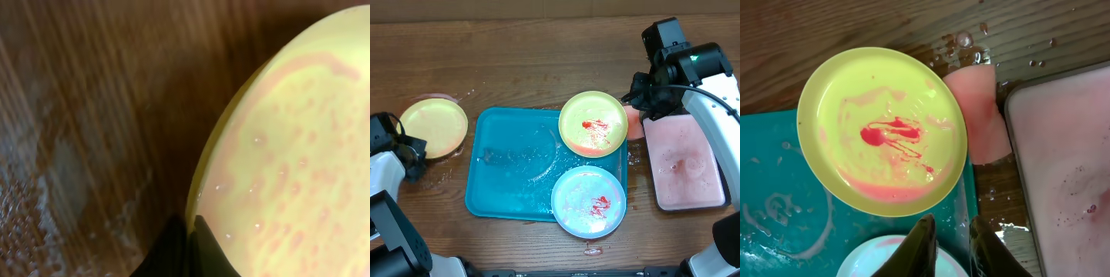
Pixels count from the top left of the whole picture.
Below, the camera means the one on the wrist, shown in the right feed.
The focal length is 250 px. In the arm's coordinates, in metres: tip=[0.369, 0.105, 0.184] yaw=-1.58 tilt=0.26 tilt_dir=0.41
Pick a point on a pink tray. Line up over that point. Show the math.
Pink tray: at (1108, 154)
Where the gripper would land: (969, 141)
Error right in the image ≈ 0.143 m
Error up in the image ≈ -0.013 m
Image right, in the arm's axes = (cos(yaw), sin(yaw)) = (cos(-1.58), sin(-1.58)) = (-0.009, -1.000)
Image up, in the arm's axes = (-sin(yaw), cos(yaw)) = (1.000, -0.009)
Move = error right · image right + error up · image up = 0.143 · (-0.009, -1.000) + (-0.013) · (1.000, -0.009) = (-0.014, -0.143) m
Goal = tip + move = (0.369, 0.105) + (-0.014, -0.143) = (0.355, -0.038) m
Distance to move = √((-0.014)² + (-0.143)²) = 0.144 m
Lined up before moving (within 0.02 m)? 0.144 ≥ 0.02, so no
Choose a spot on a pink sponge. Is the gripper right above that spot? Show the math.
Pink sponge: at (976, 115)
Where the gripper would land: (969, 141)
Error right in the image ≈ 0.005 m
Error up in the image ≈ 0.027 m
Image right, in the arm's axes = (cos(yaw), sin(yaw)) = (cos(-1.58), sin(-1.58)) = (-0.009, -1.000)
Image up, in the arm's axes = (-sin(yaw), cos(yaw)) = (1.000, -0.009)
Move = error right · image right + error up · image up = 0.005 · (-0.009, -1.000) + 0.027 · (1.000, -0.009) = (0.027, -0.005) m
Goal = tip + move = (0.369, 0.105) + (0.027, -0.005) = (0.396, 0.100) m
Distance to move = √(0.027² + (-0.005)²) = 0.027 m
Lined up (within 0.02 m)? 0.027 ≥ 0.02, so no
